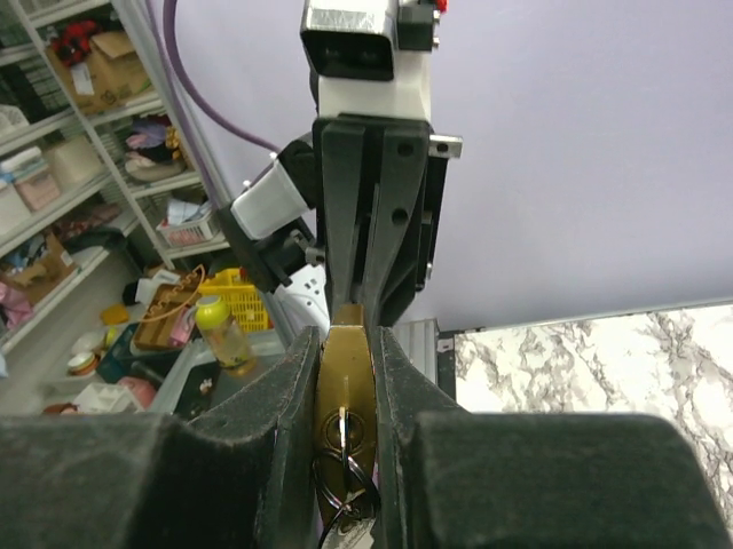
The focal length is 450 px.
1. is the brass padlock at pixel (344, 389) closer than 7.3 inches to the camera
yes
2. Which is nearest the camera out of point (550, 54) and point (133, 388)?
point (550, 54)
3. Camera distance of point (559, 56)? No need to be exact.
about 24 inches
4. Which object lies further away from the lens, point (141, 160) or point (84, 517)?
point (141, 160)
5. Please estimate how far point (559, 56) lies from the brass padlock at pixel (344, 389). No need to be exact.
about 25 inches
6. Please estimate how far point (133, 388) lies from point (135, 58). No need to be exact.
about 57 inches
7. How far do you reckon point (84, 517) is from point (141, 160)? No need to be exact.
about 99 inches
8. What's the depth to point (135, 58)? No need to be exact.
about 76 inches
